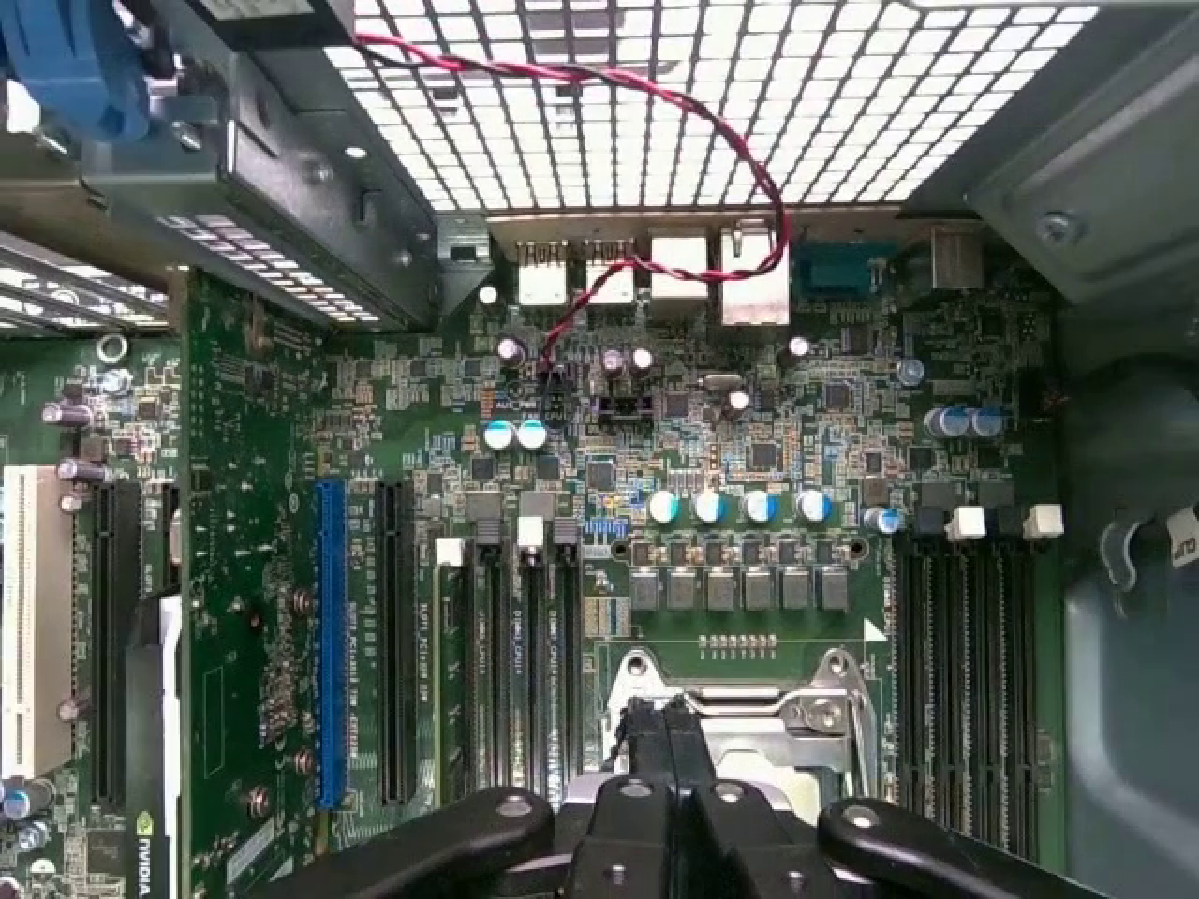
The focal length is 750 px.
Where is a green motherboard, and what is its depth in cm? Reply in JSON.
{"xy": [439, 534], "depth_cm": 21.0}
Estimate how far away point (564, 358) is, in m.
0.211
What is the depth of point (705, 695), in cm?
20.2
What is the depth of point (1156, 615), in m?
0.178
